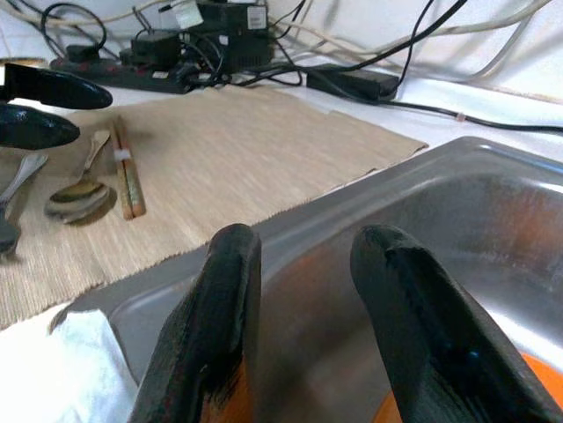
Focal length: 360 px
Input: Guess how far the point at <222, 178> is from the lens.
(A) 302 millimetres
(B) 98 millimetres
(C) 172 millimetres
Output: (A)
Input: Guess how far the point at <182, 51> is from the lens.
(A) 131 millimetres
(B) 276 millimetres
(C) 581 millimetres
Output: (C)
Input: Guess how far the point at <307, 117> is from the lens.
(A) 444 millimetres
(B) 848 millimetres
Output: (A)
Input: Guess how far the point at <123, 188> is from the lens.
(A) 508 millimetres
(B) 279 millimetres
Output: (B)
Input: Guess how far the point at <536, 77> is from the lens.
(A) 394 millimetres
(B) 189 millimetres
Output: (A)
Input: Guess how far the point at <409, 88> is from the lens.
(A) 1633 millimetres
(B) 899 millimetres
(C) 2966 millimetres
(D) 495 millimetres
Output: (D)
